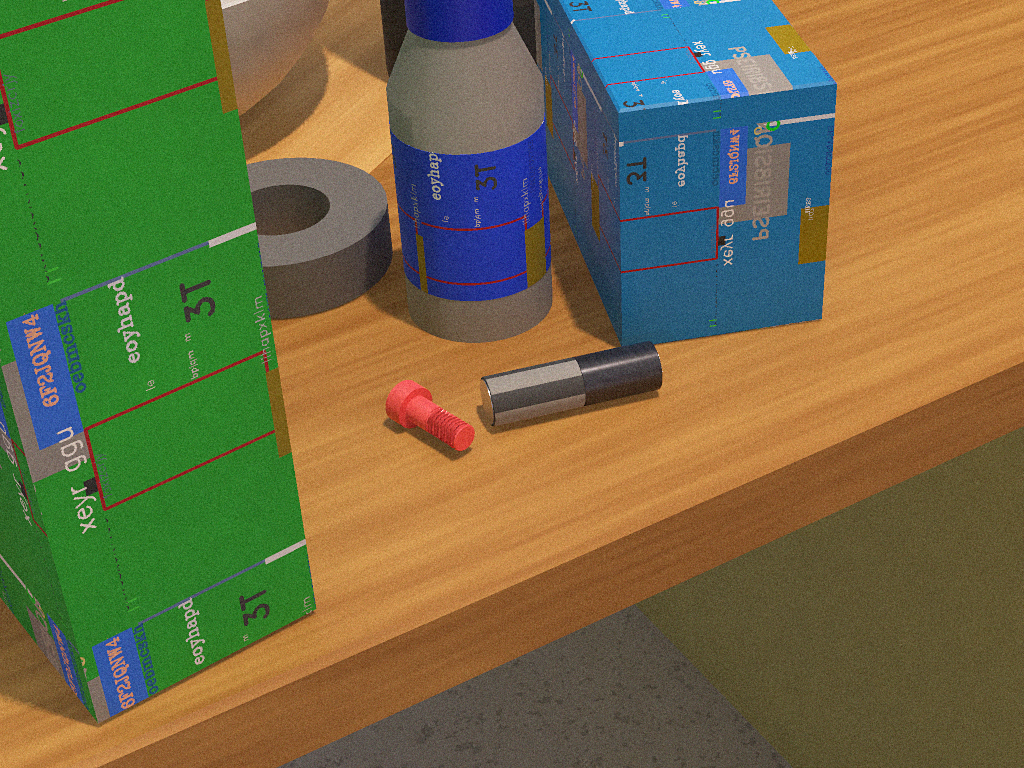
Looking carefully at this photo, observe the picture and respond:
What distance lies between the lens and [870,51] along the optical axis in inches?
26.41

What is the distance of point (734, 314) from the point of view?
516 millimetres

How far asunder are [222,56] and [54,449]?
0.088 metres

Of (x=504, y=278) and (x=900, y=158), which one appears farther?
(x=900, y=158)

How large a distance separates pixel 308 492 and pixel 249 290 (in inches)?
4.29

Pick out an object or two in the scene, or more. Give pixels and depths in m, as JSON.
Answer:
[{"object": "battery", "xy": [571, 383], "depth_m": 0.485}, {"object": "bottle", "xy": [470, 172], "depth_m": 0.489}]

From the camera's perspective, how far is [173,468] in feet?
1.253

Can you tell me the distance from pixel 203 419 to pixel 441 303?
0.487ft

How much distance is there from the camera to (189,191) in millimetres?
352

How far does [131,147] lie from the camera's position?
0.339 metres

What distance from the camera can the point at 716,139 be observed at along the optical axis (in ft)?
1.577

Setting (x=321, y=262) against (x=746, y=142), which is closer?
(x=746, y=142)

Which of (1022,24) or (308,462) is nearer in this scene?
(308,462)

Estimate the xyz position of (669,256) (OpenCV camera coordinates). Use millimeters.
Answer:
(45, -37, 500)

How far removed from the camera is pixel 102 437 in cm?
36.6

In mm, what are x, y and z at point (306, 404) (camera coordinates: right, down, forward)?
(-59, 6, 502)

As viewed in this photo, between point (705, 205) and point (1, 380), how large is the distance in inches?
8.62

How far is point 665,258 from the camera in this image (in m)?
0.500
